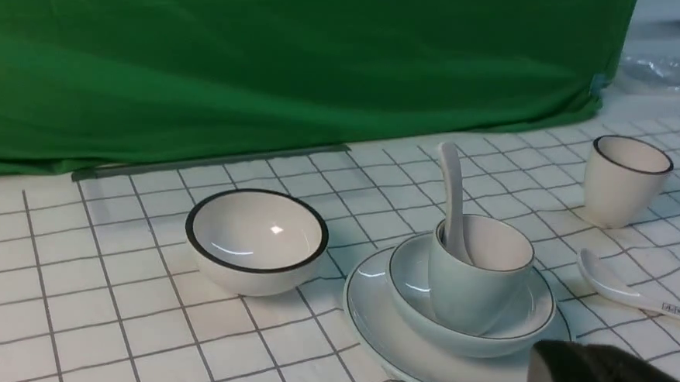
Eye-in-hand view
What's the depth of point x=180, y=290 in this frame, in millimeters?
549mm

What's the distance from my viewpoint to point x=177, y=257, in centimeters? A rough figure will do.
58cm

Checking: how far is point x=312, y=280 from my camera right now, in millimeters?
581mm

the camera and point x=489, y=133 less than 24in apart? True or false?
False

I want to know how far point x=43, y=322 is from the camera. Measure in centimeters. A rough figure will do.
50cm

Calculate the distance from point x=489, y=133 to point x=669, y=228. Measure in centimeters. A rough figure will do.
23cm

